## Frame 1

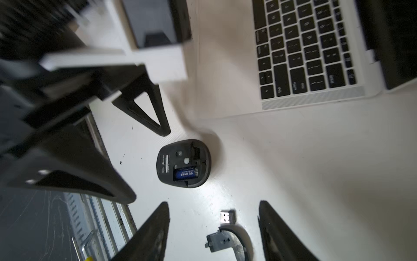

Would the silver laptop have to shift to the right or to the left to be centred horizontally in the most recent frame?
left
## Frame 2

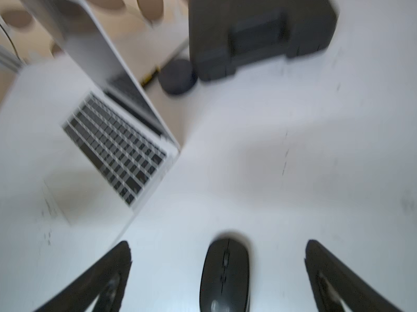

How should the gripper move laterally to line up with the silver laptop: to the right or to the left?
left
